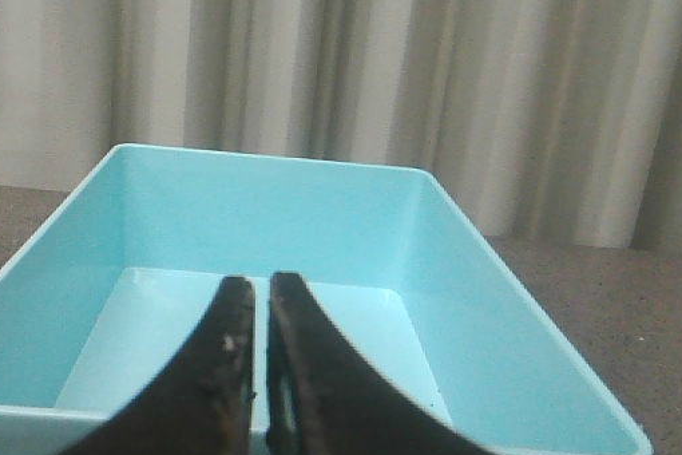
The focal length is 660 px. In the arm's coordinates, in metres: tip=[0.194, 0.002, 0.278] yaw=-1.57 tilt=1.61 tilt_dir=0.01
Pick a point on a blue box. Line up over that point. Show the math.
Blue box: pixel (96, 300)
Where the gripper would land: below the image
Offset right in the image ≈ -0.080 m
Offset up in the image ≈ 0.288 m
Image right, in the arm's axes = (cos(yaw), sin(yaw)) = (cos(-1.57), sin(-1.57)) = (0.001, -1.000)
Image up, in the arm's axes = (-sin(yaw), cos(yaw)) = (1.000, 0.001)
Move = offset right * image right + offset up * image up = -0.080 * (0.001, -1.000) + 0.288 * (1.000, 0.001) = (0.288, 0.080) m
Goal = tip + move = (0.194, 0.002) + (0.288, 0.080) = (0.482, 0.082) m
Length of the move = sqrt(0.288^2 + 0.080^2) = 0.299 m
Lined up to begin with (within 0.02 m)? 0.299 >= 0.02, so no
